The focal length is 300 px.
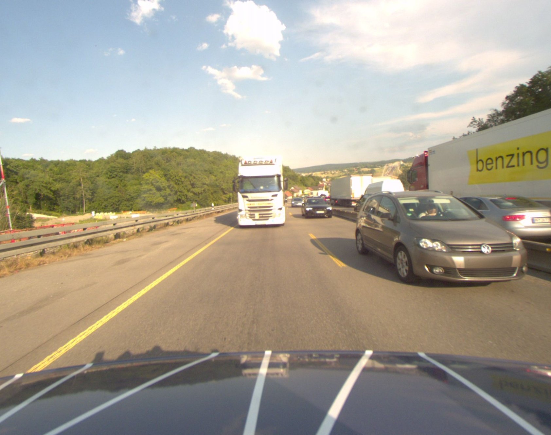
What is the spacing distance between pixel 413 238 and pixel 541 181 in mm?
7323

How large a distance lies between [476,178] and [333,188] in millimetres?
34326

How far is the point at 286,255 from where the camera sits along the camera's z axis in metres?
8.49

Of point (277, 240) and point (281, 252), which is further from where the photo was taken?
point (277, 240)

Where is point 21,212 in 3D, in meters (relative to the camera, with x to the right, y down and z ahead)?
(-49.93, -0.99, 57.52)

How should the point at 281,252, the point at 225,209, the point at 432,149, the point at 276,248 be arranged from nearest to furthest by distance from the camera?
the point at 281,252 → the point at 276,248 → the point at 432,149 → the point at 225,209

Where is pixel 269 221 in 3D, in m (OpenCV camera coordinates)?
(-0.30, 0.21, 16.17)

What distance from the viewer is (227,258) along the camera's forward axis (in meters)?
8.48

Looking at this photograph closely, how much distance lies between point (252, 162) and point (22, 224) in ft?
207

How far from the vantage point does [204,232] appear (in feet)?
50.6

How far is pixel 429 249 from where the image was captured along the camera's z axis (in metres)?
5.40

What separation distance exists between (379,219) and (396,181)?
2097 centimetres

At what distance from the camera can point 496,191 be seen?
37.9 feet

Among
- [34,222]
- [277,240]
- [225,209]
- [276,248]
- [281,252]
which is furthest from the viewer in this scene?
[34,222]

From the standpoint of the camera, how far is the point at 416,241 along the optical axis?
5.42 meters

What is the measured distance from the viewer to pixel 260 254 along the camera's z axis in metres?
8.84

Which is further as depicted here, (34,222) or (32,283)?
(34,222)

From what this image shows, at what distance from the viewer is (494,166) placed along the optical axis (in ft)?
37.8

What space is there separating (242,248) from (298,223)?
8.89m

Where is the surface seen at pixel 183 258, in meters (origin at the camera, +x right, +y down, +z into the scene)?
(-2.66, 1.17, 8.65)

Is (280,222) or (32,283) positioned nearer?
(32,283)

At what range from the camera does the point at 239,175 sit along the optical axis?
592 inches

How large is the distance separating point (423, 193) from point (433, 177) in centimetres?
152
